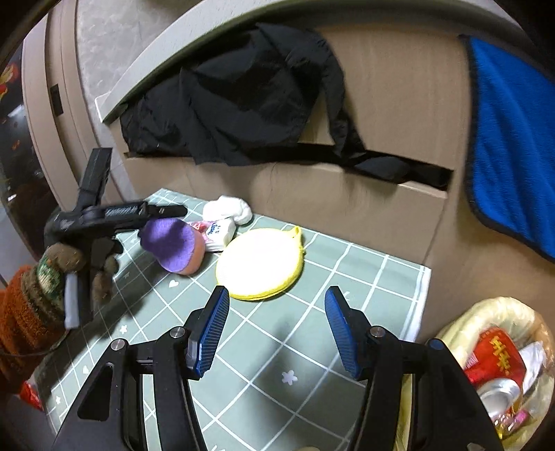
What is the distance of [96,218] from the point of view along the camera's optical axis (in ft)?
0.513

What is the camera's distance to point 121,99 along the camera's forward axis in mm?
343

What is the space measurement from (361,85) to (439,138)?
8.3cm

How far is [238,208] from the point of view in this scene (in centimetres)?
30.5

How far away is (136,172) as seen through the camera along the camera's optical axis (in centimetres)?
59.6

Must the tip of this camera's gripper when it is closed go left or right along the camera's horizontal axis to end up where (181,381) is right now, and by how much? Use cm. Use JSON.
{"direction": "left", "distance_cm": 3.1}

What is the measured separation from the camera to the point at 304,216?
28.5 cm

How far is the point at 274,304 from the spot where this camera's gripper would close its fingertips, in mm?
94

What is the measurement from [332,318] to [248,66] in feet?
0.770

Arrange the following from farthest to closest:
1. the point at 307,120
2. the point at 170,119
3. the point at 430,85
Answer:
the point at 170,119
the point at 307,120
the point at 430,85

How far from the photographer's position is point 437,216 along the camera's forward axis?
6.74 inches

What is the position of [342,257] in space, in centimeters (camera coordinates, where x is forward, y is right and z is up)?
(24.5, 7.8, -2.7)

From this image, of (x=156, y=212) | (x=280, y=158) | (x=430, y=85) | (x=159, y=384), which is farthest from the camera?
(x=280, y=158)

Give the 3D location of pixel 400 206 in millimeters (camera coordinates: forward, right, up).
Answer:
(194, 129, 29)

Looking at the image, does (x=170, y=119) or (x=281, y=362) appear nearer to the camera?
(x=281, y=362)

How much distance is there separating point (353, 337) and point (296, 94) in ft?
0.657

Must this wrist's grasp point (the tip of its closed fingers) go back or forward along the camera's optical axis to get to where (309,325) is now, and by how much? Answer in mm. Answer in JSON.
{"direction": "forward", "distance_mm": 62}

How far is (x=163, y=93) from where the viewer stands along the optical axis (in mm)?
269

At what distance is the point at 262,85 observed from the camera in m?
0.184

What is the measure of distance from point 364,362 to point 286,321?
0.144 meters

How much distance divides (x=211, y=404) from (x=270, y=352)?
0.251ft

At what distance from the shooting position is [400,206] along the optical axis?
0.638 feet

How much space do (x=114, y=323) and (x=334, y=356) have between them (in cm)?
27.7

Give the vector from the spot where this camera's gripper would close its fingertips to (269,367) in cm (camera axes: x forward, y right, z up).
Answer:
(3.5, -0.8, -8.2)

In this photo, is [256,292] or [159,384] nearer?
[159,384]

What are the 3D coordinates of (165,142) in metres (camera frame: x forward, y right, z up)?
(0.350, -0.217, 0.180)

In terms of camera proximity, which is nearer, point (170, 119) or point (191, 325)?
point (191, 325)
